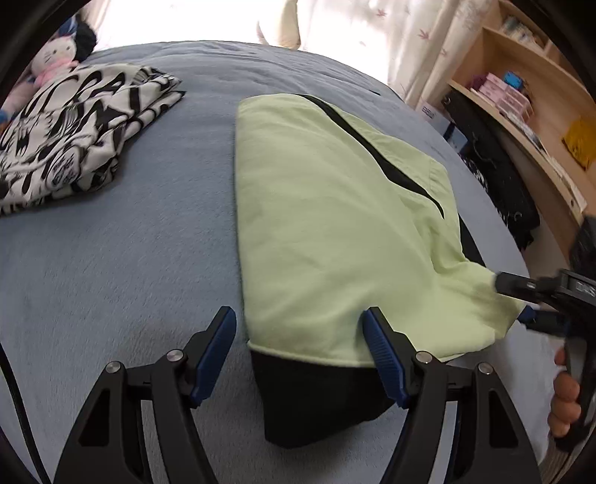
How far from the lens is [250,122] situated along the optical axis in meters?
0.188

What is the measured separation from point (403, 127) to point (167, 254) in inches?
22.17

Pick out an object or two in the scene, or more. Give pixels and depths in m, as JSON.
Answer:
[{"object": "blue-grey bed", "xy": [119, 261], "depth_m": 0.117}]

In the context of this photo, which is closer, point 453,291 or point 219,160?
point 453,291

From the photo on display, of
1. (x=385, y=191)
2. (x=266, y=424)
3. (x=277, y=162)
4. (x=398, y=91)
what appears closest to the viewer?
(x=266, y=424)

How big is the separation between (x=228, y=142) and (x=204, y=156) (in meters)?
0.038

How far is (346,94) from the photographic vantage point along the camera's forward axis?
0.445m

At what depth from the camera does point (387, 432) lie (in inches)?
4.18

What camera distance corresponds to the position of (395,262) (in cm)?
14.2

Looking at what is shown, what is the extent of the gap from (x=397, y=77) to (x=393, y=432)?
4.275ft

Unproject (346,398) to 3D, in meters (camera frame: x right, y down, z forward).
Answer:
(0.027, 0.077, 0.102)

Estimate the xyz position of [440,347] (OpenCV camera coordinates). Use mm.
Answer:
(102, 68, 130)

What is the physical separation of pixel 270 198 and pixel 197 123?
17.5 centimetres

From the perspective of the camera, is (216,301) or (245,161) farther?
(245,161)

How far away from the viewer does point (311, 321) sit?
0.341ft

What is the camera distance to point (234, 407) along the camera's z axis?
0.314 feet

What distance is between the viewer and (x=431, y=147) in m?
0.451

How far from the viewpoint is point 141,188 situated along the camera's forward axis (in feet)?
0.498
